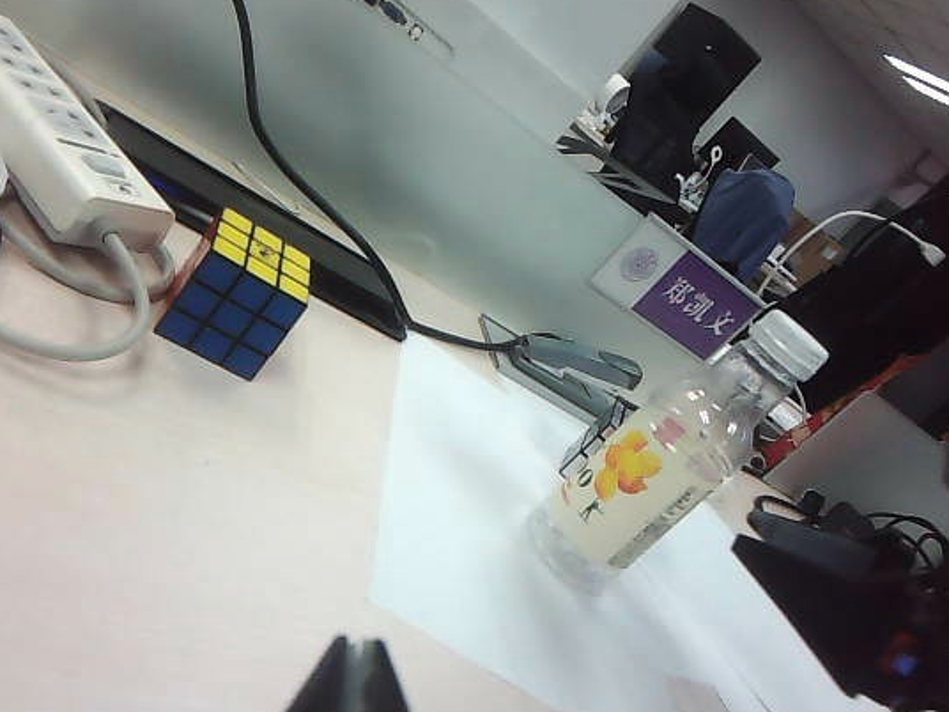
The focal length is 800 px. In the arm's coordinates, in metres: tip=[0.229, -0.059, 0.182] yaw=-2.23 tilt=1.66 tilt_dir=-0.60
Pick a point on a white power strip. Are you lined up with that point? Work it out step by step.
White power strip: at (41, 116)
Spot straight below the gripper: below the picture
Gap right in the picture: about -0.171 m
Gap up in the picture: about 0.358 m
Picture right, in the arm's axes = (cos(yaw), sin(yaw)) = (cos(-2.23), sin(-2.23)) = (-0.612, -0.790)
Picture up, in the arm's axes = (-sin(yaw), cos(yaw)) = (0.790, -0.612)
Move = gap right * picture right + gap up * picture up = -0.171 * (-0.612, -0.790) + 0.358 * (0.790, -0.612) = (0.387, -0.084) m
New position = tip + move = (0.229, -0.059) + (0.387, -0.084) = (0.616, -0.143) m
Distance to move = sqrt(0.387^2 + (-0.084)^2) = 0.396 m
Lined up (within 0.02 m)? 0.396 >= 0.02, so no
